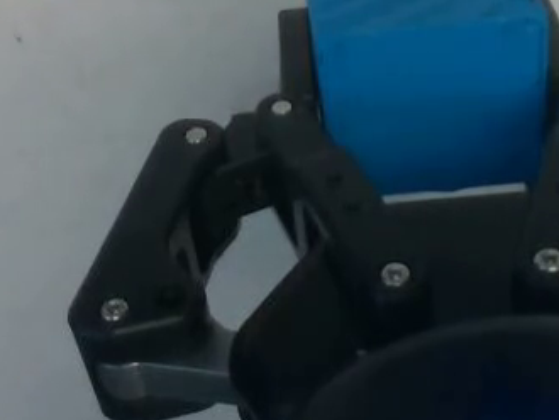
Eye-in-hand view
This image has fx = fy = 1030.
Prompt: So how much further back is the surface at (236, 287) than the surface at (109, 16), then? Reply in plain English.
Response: About 2.6 inches.

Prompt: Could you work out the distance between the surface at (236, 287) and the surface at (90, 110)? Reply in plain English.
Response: They're about 4.2 inches apart.

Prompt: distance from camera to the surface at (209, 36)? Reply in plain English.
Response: I'd estimate 16.4 inches.

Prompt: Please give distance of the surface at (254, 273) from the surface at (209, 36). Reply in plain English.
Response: 4.6 inches or so.

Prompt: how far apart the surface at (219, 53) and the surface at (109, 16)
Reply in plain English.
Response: About 1.8 inches.

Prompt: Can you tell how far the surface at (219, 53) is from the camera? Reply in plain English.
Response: Maybe 16.5 inches.

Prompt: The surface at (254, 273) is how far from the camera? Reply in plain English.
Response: Maybe 18.7 inches.

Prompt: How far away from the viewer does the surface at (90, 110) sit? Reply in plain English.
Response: Depth: 17.2 inches.

